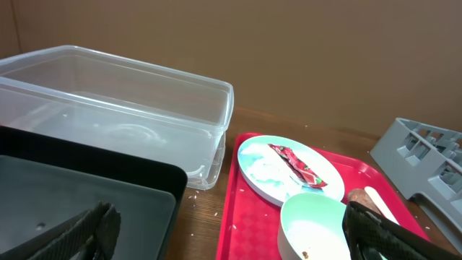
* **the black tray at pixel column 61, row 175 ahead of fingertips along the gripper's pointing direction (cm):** 17
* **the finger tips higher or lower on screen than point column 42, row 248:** higher
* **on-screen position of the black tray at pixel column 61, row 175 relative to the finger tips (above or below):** above
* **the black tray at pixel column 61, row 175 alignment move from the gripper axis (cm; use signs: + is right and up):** [-22, -11]
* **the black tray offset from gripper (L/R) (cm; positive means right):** -22
